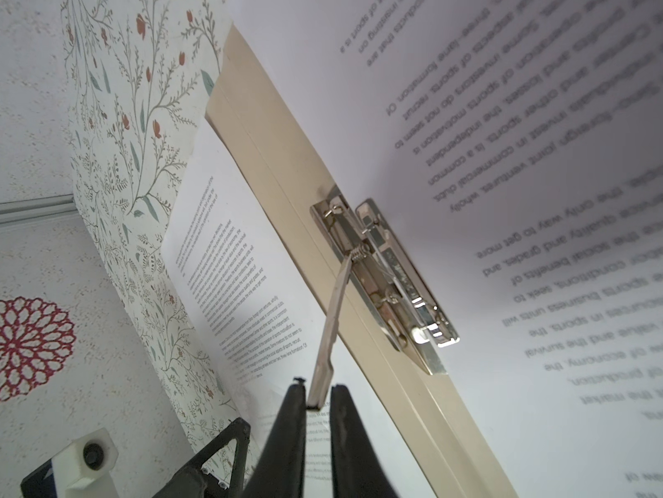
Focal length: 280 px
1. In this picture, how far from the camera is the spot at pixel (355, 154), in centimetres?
roughly 13.1 cm
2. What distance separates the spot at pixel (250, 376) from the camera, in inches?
roughly 10.8 in
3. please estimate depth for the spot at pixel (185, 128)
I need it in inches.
roughly 8.7 in
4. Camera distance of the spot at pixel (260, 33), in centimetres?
roughly 14.4 cm
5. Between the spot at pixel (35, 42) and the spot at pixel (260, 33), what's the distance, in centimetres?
roughly 45.8 cm
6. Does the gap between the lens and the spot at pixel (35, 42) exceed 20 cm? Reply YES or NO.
YES
